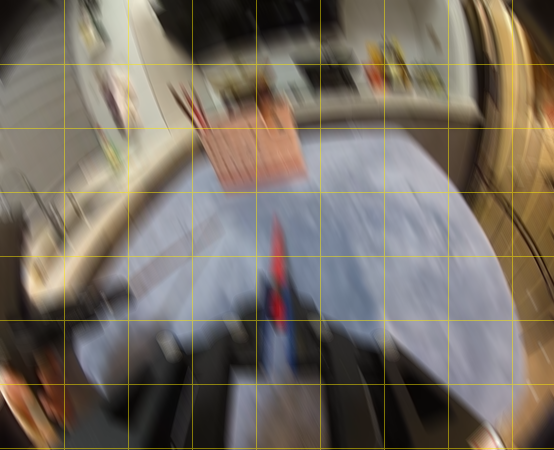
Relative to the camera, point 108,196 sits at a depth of 53.2cm.
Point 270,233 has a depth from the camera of 30.8cm.
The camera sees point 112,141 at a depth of 78.0cm.
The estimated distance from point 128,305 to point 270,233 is 26.2cm.
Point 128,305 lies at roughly 27.1cm from the camera.
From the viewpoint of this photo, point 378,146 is 43.3cm away.
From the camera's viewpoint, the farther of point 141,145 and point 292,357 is point 141,145.
